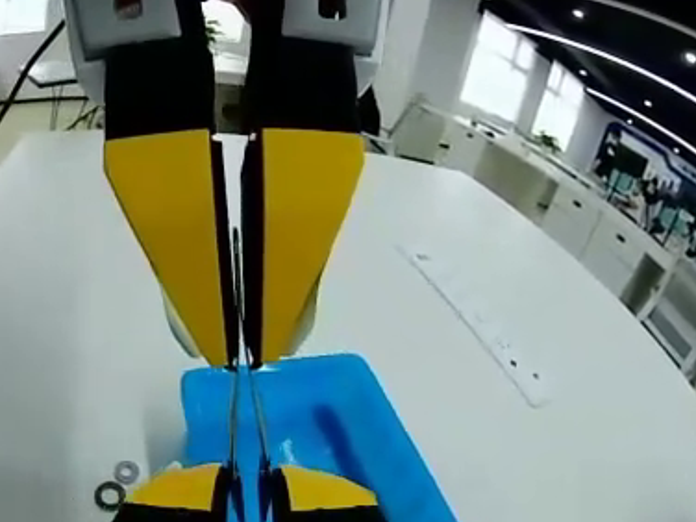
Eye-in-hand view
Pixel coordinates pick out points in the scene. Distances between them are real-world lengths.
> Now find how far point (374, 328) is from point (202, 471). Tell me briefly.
The distance of point (202, 471) from point (374, 328) is about 298 millimeters.
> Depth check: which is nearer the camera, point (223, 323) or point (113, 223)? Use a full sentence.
Looking at point (223, 323) and point (113, 223), the camera sits closer to point (223, 323).
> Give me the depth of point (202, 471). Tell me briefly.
Point (202, 471) appears at a camera distance of 88 millimeters.
